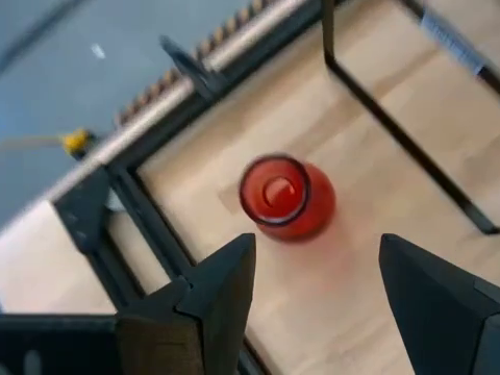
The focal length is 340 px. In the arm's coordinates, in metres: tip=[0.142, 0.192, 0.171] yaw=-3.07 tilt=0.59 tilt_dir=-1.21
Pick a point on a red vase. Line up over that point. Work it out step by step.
Red vase: pixel (285, 189)
Going straight down, the gripper lands at: (345, 257)
Gap right in the picture ≈ -0.030 m
Gap up in the picture ≈ 0.038 m
Picture right, in the arm's axes = (cos(yaw), sin(yaw)) = (cos(-3.07), sin(-3.07)) = (-0.997, -0.072)
Picture up, in the arm's axes = (-sin(yaw), cos(yaw)) = (0.072, -0.997)
Move = gap right × picture right + gap up × picture up = -0.030 × (-0.997, -0.072) + 0.038 × (0.072, -0.997) = (0.033, -0.036) m
Goal = tip + move = (0.142, 0.192) + (0.033, -0.036) = (0.175, 0.156) m
Length of the move = √(0.033² + (-0.036)²) = 0.049 m
Lined up before the move (within 0.02 m)? 0.049 ≥ 0.02, so no
